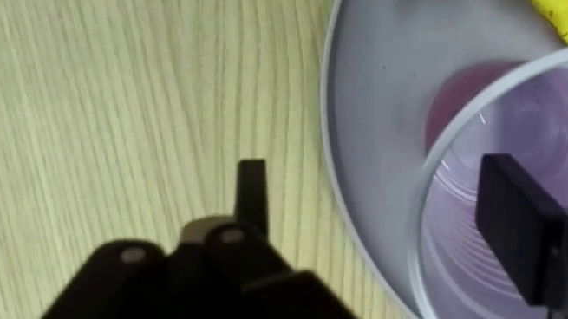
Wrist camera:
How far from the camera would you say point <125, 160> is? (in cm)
27.8 centimeters, roughly.
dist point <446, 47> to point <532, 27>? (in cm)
~3.4 centimeters
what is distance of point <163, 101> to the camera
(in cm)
Close to 27.1 centimeters.
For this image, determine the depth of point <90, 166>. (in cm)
Its depth is about 27.9 centimeters.
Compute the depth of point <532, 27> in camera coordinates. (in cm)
About 25.2 centimeters from the camera.
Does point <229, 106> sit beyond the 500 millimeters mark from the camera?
No
